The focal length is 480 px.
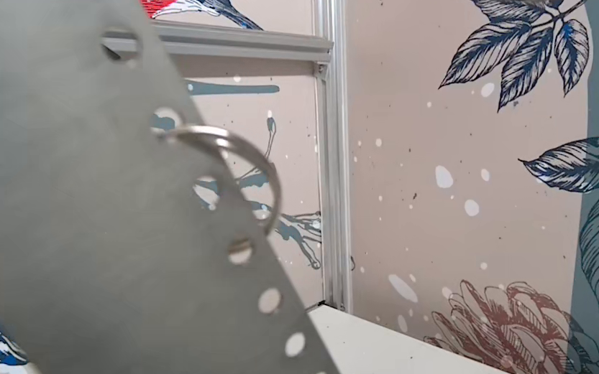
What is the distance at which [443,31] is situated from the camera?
0.678 meters

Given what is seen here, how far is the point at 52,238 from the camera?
0.067 m

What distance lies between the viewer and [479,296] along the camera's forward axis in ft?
2.283

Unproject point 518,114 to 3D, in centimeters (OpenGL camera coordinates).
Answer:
(28.7, 8.9, -61.2)

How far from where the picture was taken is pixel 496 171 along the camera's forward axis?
64.6 centimetres

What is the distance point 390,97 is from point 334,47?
0.130 m

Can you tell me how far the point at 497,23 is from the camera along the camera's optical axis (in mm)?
615

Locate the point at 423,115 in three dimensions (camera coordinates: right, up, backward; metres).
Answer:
(0.190, 0.099, -0.723)

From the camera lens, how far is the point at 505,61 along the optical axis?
2.013 ft

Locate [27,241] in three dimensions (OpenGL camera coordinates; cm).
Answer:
(-3.3, -0.7, -6.6)

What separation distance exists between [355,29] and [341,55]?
4.6cm

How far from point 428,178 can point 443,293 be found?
0.575 feet

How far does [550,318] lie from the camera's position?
61.8cm

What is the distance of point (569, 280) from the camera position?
59.1 cm

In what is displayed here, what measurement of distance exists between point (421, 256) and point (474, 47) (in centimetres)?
30.8

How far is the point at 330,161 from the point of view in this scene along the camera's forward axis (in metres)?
0.862
